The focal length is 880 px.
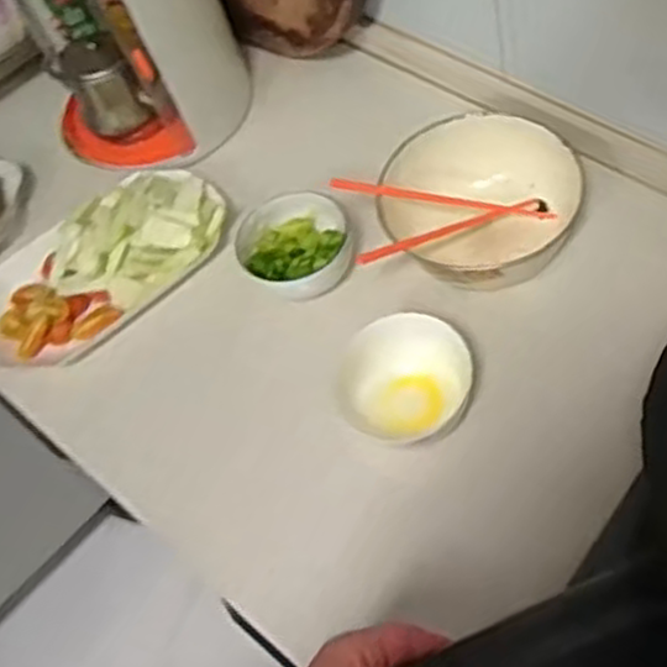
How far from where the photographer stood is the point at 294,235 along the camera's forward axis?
0.920 m

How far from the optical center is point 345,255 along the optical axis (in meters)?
0.888

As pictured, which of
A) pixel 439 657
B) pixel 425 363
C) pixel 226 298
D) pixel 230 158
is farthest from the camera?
pixel 230 158

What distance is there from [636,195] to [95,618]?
1.079 metres

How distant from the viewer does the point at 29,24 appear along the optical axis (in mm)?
1032

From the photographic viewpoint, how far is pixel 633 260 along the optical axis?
911 millimetres

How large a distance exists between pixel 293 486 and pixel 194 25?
20.44 inches

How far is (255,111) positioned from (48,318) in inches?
13.37

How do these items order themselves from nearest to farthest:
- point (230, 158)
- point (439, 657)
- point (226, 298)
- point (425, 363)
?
point (439, 657), point (425, 363), point (226, 298), point (230, 158)

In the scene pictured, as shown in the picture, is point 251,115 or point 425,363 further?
point 251,115

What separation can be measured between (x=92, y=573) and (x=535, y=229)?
0.995 m

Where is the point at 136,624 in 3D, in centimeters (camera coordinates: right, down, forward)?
(-27.7, 42.1, 146.7)

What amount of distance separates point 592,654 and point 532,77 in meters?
0.575

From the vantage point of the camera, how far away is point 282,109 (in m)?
1.094

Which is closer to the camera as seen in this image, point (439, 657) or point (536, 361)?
point (439, 657)

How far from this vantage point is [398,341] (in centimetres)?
80.6

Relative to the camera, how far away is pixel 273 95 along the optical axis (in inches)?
43.32

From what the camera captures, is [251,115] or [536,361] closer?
[536,361]

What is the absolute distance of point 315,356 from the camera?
86.8cm

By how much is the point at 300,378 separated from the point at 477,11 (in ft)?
1.651

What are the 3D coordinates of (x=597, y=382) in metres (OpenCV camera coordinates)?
(0.290, 0.055, 0.946)

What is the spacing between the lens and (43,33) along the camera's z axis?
1.025 metres

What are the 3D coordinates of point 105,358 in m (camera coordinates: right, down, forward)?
(-0.216, 0.019, 0.936)
